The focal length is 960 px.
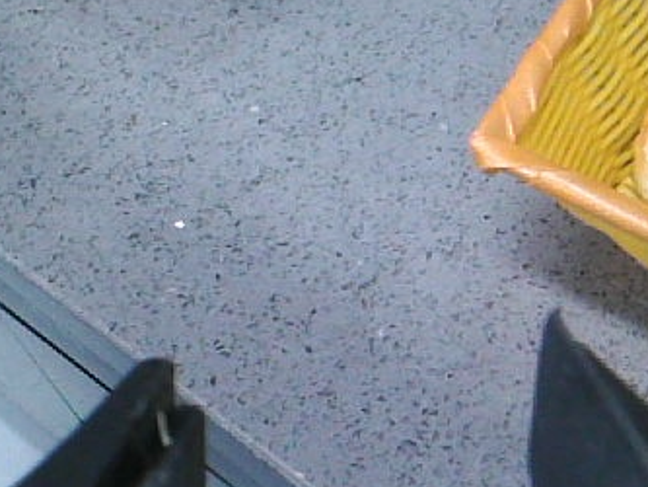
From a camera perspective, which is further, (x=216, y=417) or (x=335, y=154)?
(x=335, y=154)

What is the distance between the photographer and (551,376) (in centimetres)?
10.6

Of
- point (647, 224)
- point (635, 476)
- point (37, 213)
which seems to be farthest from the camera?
point (37, 213)

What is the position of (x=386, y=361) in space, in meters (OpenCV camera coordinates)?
(0.022, 0.041, 0.337)

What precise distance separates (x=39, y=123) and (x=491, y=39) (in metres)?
0.198

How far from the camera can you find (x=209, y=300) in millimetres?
356

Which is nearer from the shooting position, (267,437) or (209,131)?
(267,437)

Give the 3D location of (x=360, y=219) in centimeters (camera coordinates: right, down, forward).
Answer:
(1.4, -0.9, 36.9)

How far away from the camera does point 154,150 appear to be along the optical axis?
39.6cm

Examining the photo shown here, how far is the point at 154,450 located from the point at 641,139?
25.8 cm

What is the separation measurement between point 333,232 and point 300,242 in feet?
0.043

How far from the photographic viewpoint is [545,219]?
361mm

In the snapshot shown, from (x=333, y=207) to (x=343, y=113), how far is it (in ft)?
0.157

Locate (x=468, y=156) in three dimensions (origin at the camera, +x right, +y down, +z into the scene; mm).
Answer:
(58, -35, 380)

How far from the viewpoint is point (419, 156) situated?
383 mm

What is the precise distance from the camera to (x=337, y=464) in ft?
1.048

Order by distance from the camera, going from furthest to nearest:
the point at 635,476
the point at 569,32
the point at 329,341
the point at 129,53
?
the point at 129,53 → the point at 329,341 → the point at 569,32 → the point at 635,476

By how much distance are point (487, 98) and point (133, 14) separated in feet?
0.557

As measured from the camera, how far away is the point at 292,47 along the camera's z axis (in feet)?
1.381

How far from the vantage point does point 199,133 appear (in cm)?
40.0

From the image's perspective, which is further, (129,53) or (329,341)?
(129,53)

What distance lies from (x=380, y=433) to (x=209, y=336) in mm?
71

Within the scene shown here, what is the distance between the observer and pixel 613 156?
34.3 cm
